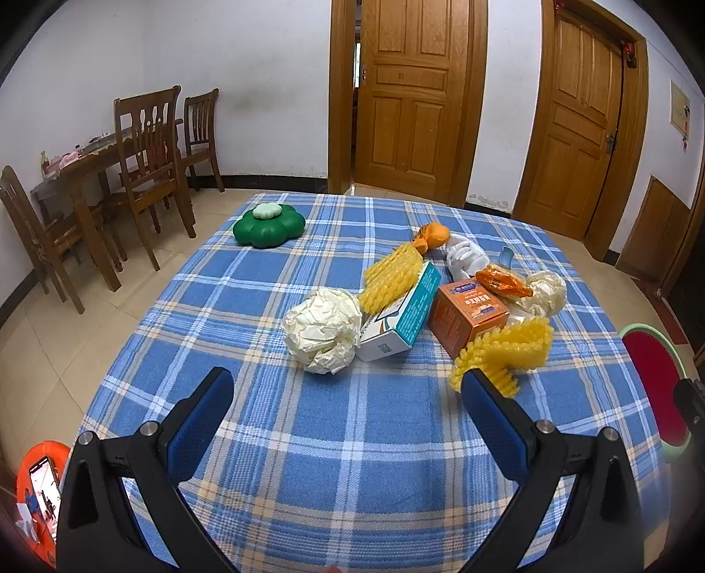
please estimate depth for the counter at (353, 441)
0.156 m.

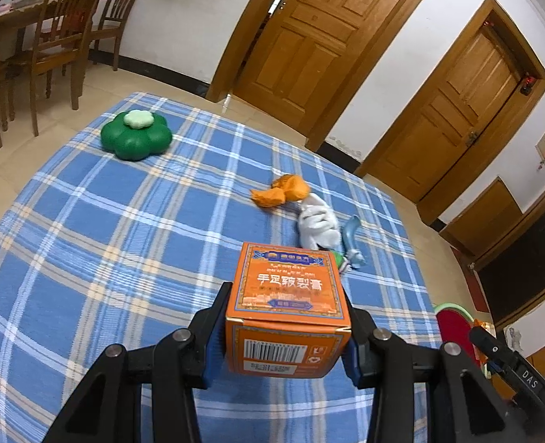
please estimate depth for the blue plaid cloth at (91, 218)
0.179 m.

